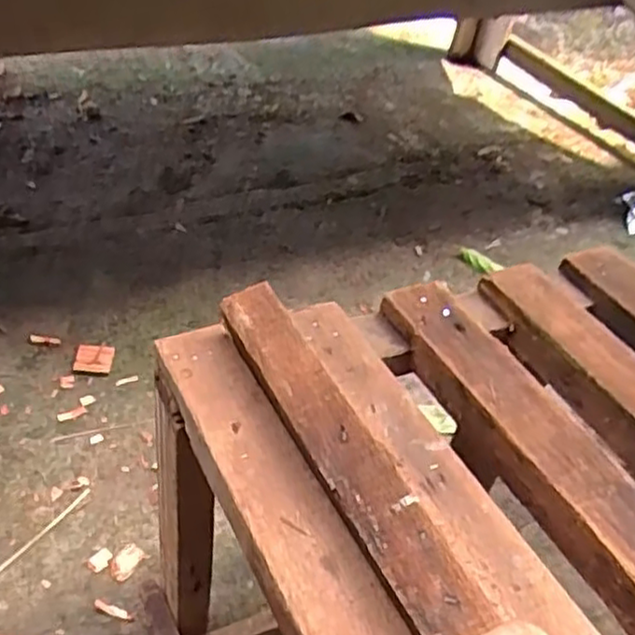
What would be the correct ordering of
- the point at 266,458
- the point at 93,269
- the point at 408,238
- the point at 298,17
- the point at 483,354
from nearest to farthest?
the point at 266,458, the point at 483,354, the point at 298,17, the point at 93,269, the point at 408,238

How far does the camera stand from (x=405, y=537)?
1.313 feet

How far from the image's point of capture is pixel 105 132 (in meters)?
1.738

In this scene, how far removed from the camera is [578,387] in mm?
618

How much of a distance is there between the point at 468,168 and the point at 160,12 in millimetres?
1229

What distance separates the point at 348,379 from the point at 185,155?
1253mm

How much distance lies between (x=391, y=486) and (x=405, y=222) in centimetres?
119.8

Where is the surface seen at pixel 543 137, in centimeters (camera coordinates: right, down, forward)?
(59.3, -46.9, 201.6)

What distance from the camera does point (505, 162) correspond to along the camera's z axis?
1.869 meters

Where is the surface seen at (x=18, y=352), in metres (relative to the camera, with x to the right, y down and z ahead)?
(-0.487, 0.056, 1.108)

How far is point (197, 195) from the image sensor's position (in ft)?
5.055

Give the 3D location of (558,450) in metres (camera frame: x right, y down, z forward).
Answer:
(0.173, 0.097, 0.526)

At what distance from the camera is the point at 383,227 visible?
1.555 meters

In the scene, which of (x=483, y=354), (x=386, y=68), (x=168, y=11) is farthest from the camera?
(x=386, y=68)

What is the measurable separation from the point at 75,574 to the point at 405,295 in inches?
21.45

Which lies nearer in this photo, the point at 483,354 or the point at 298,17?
the point at 483,354

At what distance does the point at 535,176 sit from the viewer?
1.880m

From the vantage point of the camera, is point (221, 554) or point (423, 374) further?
point (221, 554)

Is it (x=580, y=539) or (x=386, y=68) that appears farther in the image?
(x=386, y=68)

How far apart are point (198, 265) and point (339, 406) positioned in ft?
2.916

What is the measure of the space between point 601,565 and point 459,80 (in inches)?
80.89

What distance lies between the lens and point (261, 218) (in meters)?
1.520

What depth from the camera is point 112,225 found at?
1403 mm
